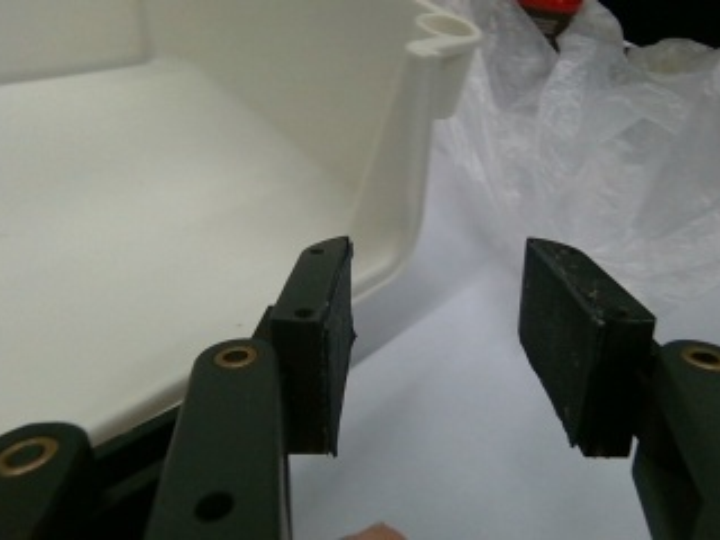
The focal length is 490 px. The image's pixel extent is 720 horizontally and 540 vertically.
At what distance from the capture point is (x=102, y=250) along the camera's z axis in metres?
0.164

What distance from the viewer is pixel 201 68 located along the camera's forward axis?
0.245 m

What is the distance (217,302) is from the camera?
156 mm

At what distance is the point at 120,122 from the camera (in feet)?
0.695

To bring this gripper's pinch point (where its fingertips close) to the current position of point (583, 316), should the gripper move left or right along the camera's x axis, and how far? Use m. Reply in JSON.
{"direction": "right", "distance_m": 0.019}

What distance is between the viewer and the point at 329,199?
0.643ft

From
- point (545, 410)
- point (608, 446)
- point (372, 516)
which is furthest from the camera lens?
point (545, 410)

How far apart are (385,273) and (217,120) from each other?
126 millimetres

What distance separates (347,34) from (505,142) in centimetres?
10.9

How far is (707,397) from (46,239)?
0.182m

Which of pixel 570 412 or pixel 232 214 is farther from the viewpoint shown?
pixel 232 214

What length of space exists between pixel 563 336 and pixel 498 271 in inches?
4.30

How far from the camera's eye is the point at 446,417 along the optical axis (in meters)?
0.144

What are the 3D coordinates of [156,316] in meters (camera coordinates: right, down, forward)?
(-0.061, 0.014, 0.150)

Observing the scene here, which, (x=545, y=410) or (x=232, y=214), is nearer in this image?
(x=545, y=410)

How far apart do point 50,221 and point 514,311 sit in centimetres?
16.4

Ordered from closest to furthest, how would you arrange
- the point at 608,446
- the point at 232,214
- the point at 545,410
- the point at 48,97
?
the point at 608,446, the point at 545,410, the point at 232,214, the point at 48,97

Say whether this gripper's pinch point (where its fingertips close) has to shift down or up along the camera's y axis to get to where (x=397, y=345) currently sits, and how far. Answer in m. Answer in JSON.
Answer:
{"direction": "down", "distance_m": 0.023}

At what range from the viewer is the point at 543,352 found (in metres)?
0.093

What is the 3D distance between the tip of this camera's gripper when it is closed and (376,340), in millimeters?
54

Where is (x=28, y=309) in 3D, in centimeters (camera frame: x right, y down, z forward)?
(-9.5, 1.1, 14.6)

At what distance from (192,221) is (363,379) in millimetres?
85

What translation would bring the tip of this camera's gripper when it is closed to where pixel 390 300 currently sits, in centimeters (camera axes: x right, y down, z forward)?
(-0.6, 0.9, 6.1)

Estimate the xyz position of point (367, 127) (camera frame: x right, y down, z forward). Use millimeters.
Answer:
(3, -51, 175)

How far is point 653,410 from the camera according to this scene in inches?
2.72

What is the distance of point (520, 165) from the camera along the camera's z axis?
23.3 centimetres

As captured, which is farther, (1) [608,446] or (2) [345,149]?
(2) [345,149]
